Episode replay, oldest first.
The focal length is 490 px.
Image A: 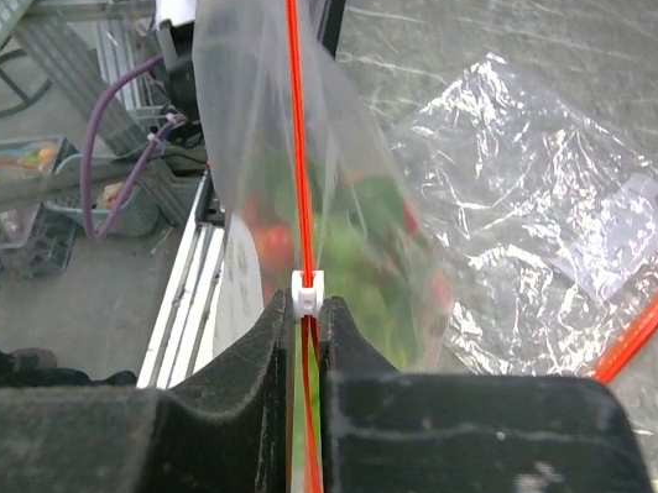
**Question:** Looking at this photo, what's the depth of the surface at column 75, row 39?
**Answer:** Approximately 0.803 m.

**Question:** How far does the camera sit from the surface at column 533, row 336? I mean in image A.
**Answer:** Approximately 0.374 m.

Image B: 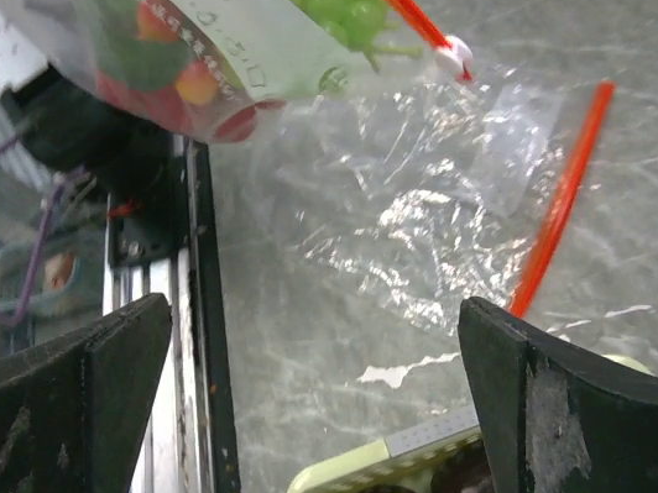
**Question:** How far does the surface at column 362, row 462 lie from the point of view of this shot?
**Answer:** Approximately 0.268 m.

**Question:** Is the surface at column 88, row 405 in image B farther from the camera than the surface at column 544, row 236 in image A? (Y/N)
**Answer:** N.

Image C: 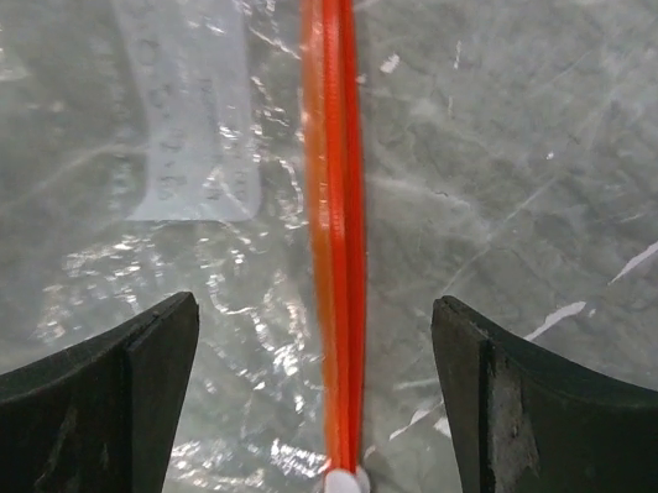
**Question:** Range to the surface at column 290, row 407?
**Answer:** Approximately 0.190 m.

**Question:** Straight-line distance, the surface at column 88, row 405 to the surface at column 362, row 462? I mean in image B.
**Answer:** Approximately 0.205 m.

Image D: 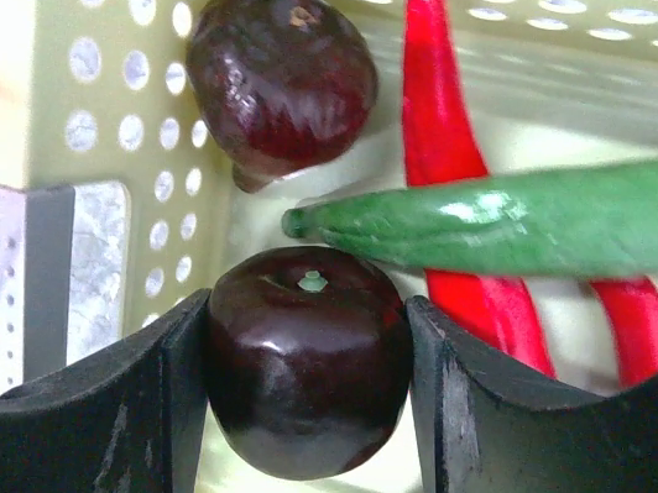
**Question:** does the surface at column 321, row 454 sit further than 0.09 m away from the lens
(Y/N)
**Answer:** Y.

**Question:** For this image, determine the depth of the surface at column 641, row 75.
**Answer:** Approximately 0.133 m.

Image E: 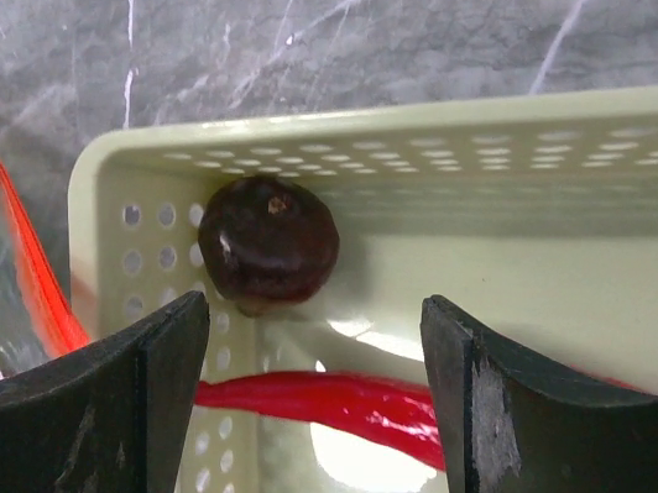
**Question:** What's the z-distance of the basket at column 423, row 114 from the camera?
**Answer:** Approximately 0.106 m.

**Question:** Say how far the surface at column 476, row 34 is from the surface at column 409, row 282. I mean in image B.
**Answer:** Approximately 0.269 m.

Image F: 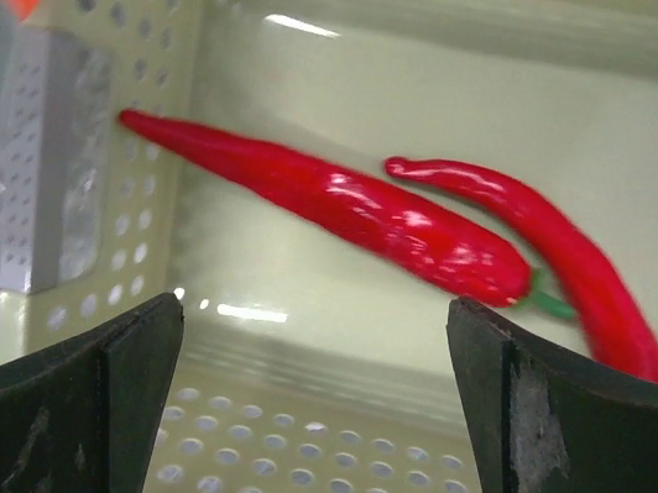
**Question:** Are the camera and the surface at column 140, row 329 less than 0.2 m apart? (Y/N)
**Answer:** Y.

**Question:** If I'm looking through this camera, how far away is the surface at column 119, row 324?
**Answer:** Approximately 0.113 m.

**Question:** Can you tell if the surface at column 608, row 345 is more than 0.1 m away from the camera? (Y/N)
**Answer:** Y.

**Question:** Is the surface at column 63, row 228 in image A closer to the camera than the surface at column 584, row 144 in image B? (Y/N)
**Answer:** N.

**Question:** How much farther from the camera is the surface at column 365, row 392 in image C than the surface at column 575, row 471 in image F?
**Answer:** 0.107 m.

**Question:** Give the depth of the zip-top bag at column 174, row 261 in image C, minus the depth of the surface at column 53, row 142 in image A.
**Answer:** -1.304 m.

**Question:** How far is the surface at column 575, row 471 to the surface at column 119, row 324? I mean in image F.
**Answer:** Approximately 0.097 m.

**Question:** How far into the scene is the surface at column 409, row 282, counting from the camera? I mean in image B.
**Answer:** Approximately 0.388 m.

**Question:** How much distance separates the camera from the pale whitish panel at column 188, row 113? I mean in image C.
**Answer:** Approximately 0.190 m.

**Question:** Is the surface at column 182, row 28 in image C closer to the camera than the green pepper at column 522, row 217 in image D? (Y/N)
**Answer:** N.

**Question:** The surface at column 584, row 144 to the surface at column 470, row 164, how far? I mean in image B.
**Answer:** Approximately 0.090 m.

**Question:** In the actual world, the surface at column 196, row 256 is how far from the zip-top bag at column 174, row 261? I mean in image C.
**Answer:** Approximately 0.010 m.

